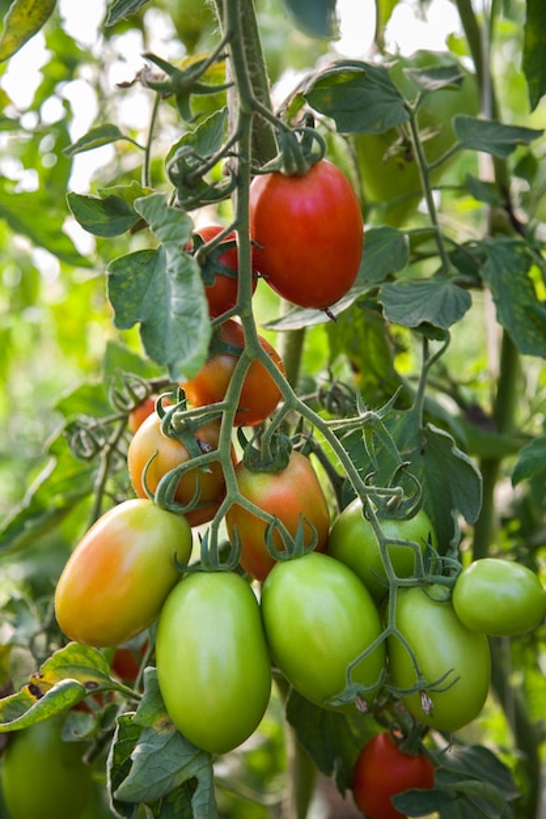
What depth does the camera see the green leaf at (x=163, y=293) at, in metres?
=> 0.510 metres
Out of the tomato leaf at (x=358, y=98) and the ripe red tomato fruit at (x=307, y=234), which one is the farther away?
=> the tomato leaf
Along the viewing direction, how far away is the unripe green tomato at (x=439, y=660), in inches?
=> 20.9 inches
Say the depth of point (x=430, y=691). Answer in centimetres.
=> 53.2 centimetres
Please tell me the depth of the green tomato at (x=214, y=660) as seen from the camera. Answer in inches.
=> 20.4 inches
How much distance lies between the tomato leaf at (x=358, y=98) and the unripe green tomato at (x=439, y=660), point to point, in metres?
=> 0.258 metres
